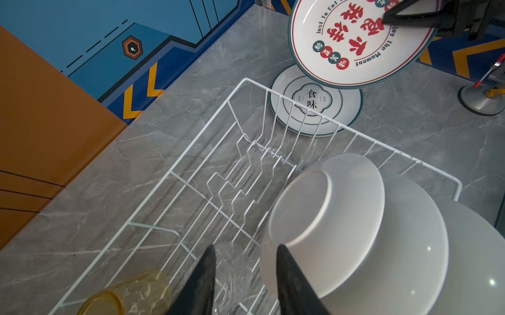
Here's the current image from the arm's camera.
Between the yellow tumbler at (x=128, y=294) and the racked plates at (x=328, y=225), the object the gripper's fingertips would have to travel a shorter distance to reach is the racked plates.
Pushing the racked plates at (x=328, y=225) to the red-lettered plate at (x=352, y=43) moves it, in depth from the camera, farther
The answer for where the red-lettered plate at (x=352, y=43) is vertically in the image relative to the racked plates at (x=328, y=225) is up.
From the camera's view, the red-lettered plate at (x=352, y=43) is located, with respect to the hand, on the right.
